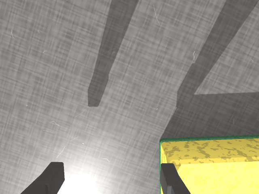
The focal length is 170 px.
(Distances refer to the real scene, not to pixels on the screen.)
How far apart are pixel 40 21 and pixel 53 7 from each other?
0.048 ft

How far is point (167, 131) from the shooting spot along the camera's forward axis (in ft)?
0.460

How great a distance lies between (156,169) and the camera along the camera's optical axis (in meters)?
0.146

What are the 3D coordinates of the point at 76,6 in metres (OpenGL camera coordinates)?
(-0.040, 0.068, -0.124)

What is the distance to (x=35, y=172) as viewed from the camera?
5.76 inches

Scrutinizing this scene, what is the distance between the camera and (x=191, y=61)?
0.131m

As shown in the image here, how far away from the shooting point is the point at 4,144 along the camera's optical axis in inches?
5.58

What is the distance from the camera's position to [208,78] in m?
0.133

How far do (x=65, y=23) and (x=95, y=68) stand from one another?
0.132 feet

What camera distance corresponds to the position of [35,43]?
0.420 feet

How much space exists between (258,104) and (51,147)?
17.8 centimetres

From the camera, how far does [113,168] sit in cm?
14.6

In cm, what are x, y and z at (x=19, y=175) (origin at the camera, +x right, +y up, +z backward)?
(-9.8, -7.0, -14.7)

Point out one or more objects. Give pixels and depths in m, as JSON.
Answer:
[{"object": "sponge", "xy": [214, 163], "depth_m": 0.105}]

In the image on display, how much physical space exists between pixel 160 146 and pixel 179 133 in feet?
0.064

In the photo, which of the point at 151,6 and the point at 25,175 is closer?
the point at 151,6
